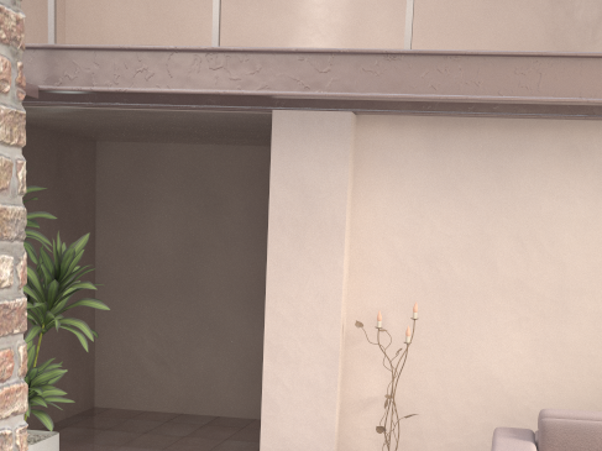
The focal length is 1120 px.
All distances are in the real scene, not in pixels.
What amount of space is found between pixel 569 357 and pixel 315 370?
130 cm

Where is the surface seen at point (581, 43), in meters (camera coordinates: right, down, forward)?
(1.78, -1.11, 7.51)

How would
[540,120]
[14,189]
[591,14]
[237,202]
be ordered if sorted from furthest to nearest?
1. [237,202]
2. [591,14]
3. [540,120]
4. [14,189]

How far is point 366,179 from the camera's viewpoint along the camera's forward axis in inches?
233

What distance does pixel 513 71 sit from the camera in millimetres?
5101

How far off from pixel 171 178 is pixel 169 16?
3.94 ft

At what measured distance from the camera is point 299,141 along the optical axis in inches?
229

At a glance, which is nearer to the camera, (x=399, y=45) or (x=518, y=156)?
(x=518, y=156)

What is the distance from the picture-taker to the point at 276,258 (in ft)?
19.1

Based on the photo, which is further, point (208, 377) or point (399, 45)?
point (208, 377)

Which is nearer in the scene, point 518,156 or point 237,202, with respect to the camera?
point 518,156

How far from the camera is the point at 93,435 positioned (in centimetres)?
754

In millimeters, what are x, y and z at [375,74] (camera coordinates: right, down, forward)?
(327, -643, 5212)

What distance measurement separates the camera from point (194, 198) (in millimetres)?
8594

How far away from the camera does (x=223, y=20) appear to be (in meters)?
7.95

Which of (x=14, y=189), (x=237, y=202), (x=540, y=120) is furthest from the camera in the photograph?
(x=237, y=202)

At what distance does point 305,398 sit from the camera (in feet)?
19.0

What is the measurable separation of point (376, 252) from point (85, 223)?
3302mm

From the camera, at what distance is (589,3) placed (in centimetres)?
751

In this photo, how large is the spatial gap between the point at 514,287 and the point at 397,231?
2.18 feet

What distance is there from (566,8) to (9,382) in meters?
6.23

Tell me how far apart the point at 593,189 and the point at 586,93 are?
0.81 meters

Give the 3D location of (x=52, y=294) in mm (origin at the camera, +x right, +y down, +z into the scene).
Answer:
(-1277, 357, 5812)
